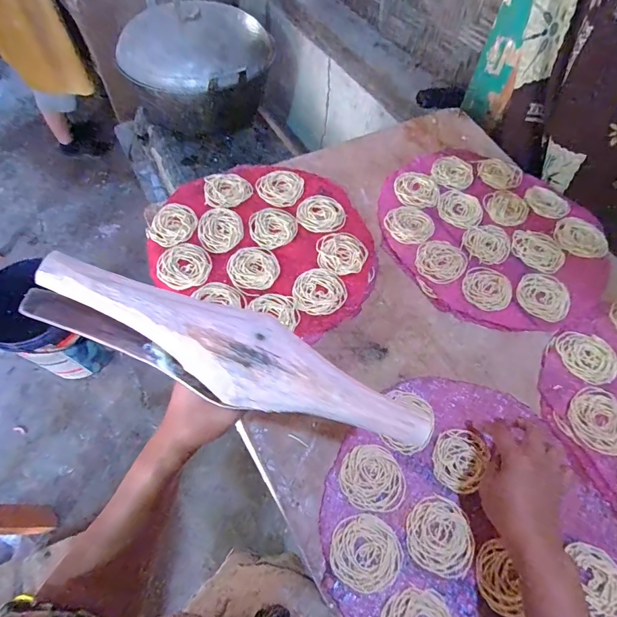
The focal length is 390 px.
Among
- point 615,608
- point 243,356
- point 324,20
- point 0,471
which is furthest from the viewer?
point 0,471

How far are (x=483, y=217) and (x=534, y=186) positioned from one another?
0.430 ft

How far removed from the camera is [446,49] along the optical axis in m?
1.002

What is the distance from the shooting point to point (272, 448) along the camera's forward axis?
48.1 cm

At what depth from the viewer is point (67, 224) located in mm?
1961

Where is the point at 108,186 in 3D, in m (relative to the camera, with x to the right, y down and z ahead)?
(-1.163, -0.704, 2.292)

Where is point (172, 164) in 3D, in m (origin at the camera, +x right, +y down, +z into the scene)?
(-0.432, -0.457, 1.263)

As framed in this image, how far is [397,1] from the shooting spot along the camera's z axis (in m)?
1.051

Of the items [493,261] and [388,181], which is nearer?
[493,261]

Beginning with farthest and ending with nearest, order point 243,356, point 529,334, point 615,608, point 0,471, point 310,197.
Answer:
point 0,471 → point 310,197 → point 529,334 → point 615,608 → point 243,356

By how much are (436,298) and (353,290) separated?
12.4 centimetres

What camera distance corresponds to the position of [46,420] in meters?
1.376

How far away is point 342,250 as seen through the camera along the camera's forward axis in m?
0.610

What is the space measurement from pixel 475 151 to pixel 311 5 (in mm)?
840

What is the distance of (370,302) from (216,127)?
942mm

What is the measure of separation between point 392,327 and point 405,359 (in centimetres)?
5.0

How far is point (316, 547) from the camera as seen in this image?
428 mm

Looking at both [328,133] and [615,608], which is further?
[328,133]

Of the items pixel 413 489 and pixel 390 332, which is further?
pixel 390 332

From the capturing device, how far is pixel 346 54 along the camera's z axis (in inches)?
44.96

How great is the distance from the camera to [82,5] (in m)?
1.339

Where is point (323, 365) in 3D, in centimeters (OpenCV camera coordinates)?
(1.1, 4.2, 29.0)

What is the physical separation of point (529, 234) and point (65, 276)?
662mm
